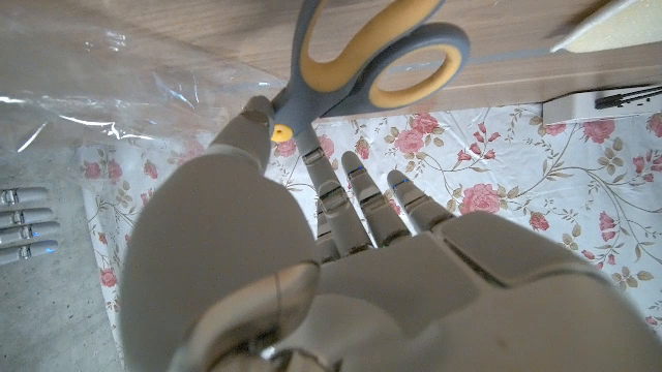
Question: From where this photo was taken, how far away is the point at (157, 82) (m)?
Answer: It's roughly 0.241 meters from the lens.

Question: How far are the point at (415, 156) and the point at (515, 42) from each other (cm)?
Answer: Just about 31.7 centimeters.

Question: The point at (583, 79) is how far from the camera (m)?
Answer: Approximately 0.354 meters.

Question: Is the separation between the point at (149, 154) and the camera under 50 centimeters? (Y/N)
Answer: N

